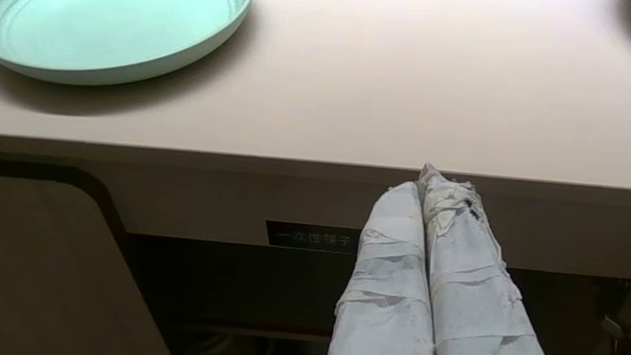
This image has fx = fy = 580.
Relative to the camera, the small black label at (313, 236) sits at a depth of 16.0 inches.
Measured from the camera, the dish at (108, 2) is 18.3 inches away.
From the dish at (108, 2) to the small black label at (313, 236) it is 9.3 inches.
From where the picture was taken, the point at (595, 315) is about 18.4 inches away.
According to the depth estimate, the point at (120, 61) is 16.3 inches from the camera.
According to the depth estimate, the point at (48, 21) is 17.6 inches from the camera.
